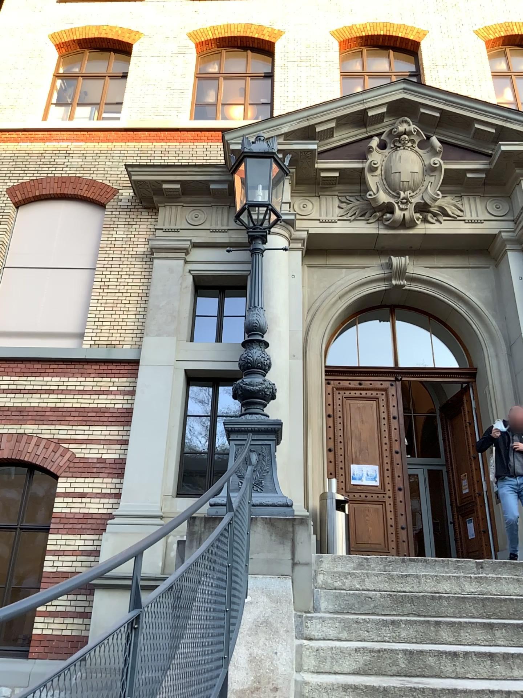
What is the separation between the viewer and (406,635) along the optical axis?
3363mm

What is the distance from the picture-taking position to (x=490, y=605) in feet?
12.4

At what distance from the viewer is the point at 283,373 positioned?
195 inches

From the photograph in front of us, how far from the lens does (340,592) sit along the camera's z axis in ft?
12.9

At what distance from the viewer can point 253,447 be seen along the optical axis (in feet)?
14.6

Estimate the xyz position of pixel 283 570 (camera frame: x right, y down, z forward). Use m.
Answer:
(0.15, 1.54, 3.90)

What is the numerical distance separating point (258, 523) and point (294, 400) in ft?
3.84

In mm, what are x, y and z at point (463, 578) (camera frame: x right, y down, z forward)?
(1475, 1718, 4219)

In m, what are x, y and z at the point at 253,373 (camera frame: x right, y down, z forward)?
(-0.06, 0.26, 4.77)

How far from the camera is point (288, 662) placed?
3014mm

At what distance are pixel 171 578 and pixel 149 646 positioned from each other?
0.29 meters

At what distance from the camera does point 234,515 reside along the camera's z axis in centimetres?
282

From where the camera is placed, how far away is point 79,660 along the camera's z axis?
5.03 feet

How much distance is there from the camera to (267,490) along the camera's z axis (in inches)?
173
